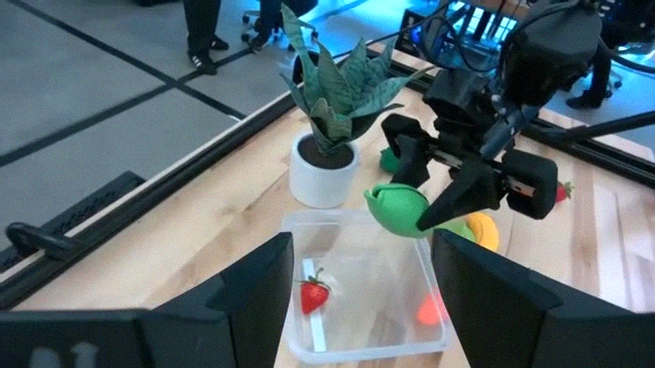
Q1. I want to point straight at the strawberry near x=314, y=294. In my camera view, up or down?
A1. Down

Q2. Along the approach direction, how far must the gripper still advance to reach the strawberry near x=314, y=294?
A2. 21.2cm

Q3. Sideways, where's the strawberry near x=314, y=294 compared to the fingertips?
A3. Left by 2.9cm

